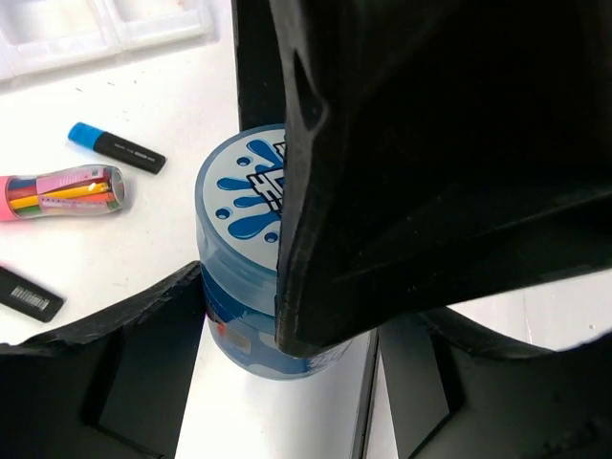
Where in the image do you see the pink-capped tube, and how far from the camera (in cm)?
(63,191), 34.3 cm

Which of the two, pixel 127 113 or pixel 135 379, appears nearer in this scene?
pixel 135 379

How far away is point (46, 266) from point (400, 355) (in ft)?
1.194

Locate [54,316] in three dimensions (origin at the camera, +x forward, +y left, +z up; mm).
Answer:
(329, 223, -74)

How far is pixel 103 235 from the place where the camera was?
0.370 meters

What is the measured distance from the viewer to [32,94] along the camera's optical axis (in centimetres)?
44.0

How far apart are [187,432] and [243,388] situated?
0.054m

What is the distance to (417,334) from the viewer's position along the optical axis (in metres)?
0.090

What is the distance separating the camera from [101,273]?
35.3 centimetres

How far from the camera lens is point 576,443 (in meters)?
0.043

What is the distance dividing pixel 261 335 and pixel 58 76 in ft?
1.621

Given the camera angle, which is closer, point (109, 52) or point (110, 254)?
point (110, 254)

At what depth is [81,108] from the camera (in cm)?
44.0

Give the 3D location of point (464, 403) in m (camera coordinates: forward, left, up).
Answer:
(0.064, -0.027, -0.029)

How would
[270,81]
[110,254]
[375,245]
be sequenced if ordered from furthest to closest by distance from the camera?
[110,254] → [270,81] → [375,245]

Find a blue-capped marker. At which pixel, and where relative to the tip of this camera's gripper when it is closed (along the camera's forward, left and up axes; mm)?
(115, 149), offset (254, 200, 107)

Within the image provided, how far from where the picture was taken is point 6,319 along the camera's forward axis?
0.324 m

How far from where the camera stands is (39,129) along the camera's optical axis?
418mm

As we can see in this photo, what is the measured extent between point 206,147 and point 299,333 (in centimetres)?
39.1
